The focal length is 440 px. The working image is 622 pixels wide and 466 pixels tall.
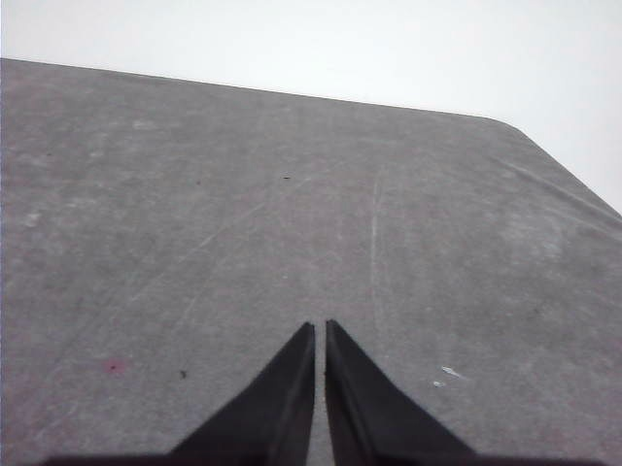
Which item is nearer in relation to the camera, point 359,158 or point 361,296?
point 361,296

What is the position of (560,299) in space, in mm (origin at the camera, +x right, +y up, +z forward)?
(188, -53, 345)

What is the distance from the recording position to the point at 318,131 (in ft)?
1.877

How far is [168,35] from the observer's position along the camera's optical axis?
2.072 ft

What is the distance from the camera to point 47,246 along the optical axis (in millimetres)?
309

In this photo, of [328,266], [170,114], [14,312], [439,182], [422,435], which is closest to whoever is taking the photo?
[422,435]

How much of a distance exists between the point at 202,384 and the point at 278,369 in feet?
0.524

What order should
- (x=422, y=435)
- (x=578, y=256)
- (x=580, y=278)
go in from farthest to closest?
(x=578, y=256) → (x=580, y=278) → (x=422, y=435)

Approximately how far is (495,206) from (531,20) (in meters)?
0.359

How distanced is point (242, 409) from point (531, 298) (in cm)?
31.7

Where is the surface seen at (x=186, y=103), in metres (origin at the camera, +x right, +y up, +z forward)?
(-0.177, 0.170, 0.585)

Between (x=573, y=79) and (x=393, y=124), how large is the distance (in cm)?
31.4

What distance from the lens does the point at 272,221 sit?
0.377 meters

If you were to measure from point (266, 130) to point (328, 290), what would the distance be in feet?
0.982

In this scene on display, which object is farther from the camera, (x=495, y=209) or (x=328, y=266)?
(x=495, y=209)

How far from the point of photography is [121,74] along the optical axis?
0.647m

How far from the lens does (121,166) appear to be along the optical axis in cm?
41.9

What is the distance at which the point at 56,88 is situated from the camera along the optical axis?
560 millimetres

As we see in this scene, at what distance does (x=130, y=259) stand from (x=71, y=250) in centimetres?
4.1

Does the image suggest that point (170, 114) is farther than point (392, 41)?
No

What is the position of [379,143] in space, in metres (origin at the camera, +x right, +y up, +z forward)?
(0.078, 0.115, 0.570)

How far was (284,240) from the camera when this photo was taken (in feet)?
1.171

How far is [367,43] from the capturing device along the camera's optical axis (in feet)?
2.147
